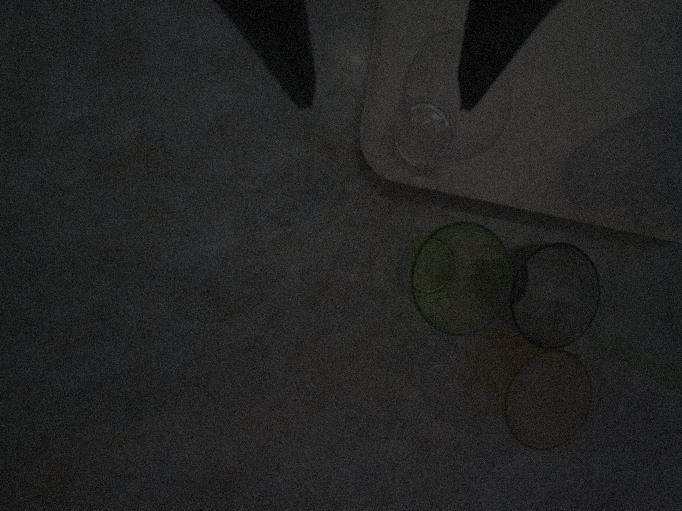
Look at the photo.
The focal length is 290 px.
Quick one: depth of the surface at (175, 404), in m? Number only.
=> 0.272
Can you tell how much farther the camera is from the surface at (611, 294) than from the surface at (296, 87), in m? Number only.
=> 0.110
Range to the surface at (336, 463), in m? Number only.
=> 0.278
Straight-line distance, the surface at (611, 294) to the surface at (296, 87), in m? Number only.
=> 0.259
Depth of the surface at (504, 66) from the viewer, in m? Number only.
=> 0.068
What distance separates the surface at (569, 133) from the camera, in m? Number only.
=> 0.251
